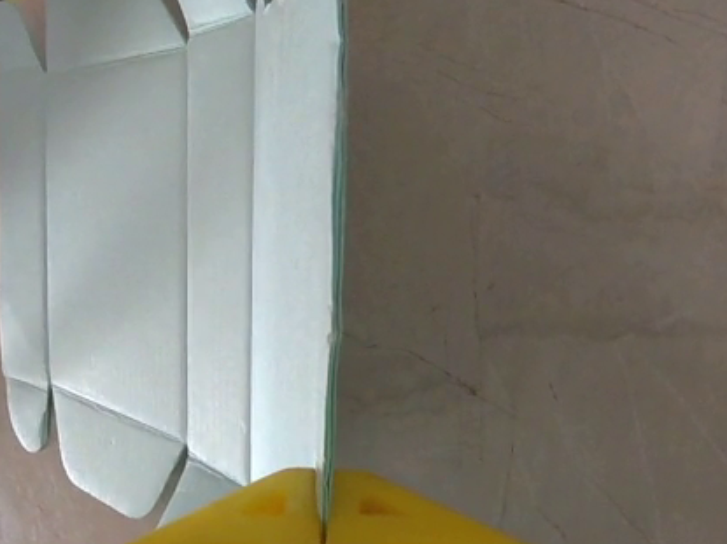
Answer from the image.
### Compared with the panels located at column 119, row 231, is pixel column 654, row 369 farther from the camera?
Nope.

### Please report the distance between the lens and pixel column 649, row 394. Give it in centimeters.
18.4 centimeters.

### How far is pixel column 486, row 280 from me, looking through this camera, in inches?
8.2 inches.

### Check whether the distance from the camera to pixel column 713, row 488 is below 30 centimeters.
Yep.

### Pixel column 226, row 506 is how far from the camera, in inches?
3.1 inches.

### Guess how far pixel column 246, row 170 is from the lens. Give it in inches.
9.4 inches.

